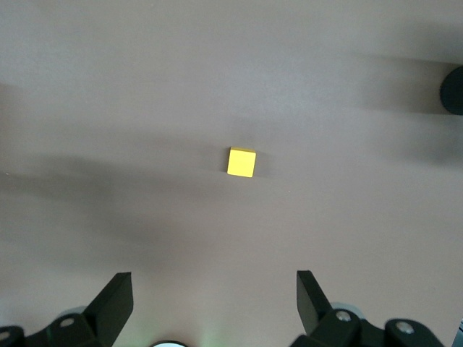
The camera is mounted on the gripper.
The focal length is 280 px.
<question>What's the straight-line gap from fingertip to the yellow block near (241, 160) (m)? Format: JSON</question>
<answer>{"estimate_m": 0.387}</answer>
